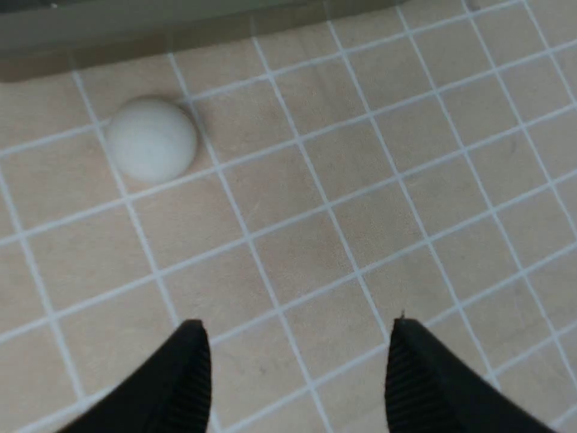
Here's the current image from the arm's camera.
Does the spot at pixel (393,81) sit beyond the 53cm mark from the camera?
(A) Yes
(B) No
B

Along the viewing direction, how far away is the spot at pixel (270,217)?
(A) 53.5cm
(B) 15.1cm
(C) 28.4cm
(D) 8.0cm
C

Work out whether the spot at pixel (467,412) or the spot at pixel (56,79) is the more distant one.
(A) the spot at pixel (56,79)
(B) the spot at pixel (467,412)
A

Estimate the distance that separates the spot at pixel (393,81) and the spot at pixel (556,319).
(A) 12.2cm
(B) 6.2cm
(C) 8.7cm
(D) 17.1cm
D

